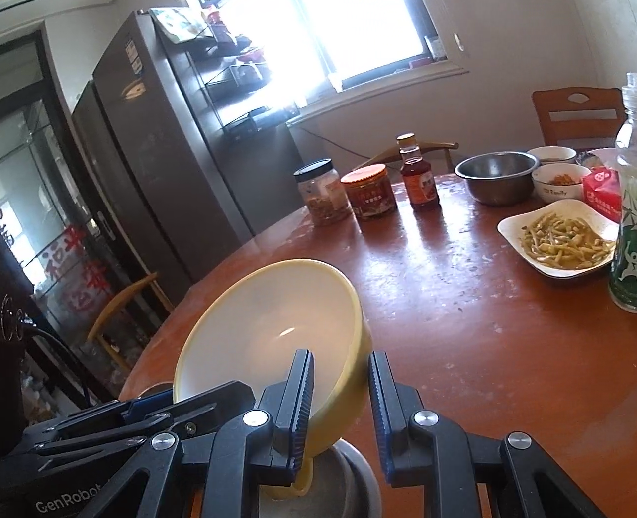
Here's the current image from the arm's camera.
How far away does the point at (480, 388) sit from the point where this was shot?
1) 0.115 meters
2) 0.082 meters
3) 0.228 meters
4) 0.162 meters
3)
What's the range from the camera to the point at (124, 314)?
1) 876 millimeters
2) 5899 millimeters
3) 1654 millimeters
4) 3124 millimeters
3)
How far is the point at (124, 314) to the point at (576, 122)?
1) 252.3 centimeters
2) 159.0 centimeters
1)
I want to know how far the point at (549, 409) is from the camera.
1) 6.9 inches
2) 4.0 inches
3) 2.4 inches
1)
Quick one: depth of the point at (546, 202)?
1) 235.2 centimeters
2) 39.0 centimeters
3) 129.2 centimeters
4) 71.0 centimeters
2)
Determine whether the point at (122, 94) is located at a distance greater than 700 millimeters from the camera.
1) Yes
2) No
1)
